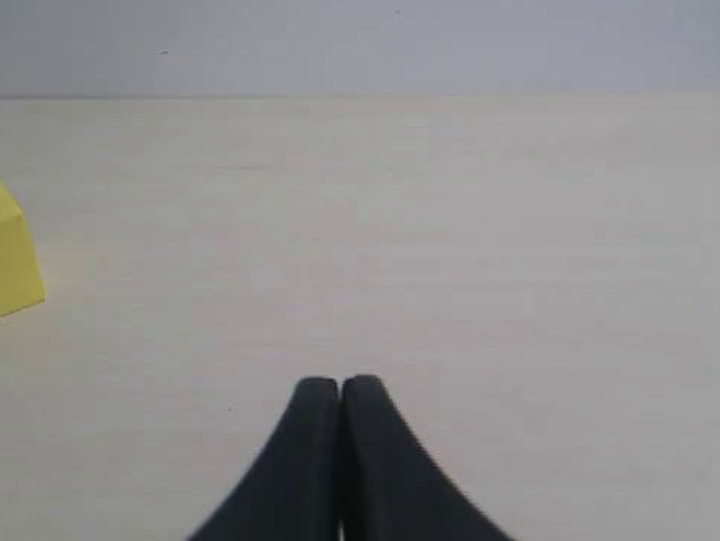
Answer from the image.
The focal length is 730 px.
pixel x=652, y=506 compared to pixel x=446, y=260, nearer:
Pixel x=652, y=506
dist pixel x=446, y=260 to pixel x=110, y=371:
21.2 cm
pixel x=3, y=343 vs pixel x=557, y=73 nearer camera:
Pixel x=3, y=343
pixel x=652, y=506 / pixel x=557, y=73 distance:
45.5 cm
farther target (pixel x=110, y=371, pixel x=399, y=429):
Pixel x=110, y=371
pixel x=54, y=390 / pixel x=399, y=429 distance:
31.2 cm
range to pixel x=54, y=390:
36.5 cm
